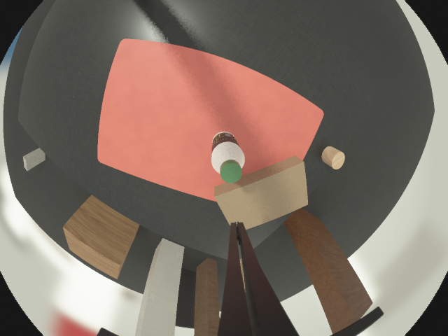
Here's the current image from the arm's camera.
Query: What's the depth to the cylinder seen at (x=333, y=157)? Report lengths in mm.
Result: Approx. 328 millimeters.
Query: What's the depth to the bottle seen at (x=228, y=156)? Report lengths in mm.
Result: Approx. 221 millimeters.
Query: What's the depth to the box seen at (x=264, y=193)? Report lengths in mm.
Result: Approx. 356 millimeters.
